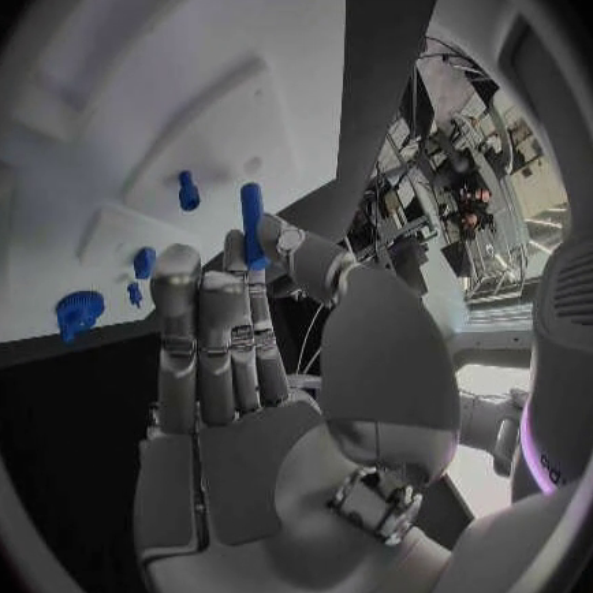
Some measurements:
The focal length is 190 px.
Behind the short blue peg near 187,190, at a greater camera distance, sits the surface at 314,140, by 48 mm.
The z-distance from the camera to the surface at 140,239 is 125 mm.
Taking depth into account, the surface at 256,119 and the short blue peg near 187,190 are 57 mm apart.
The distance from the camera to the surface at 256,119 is 97 mm.
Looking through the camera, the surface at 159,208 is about 113 mm away.
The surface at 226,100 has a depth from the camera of 74 mm.
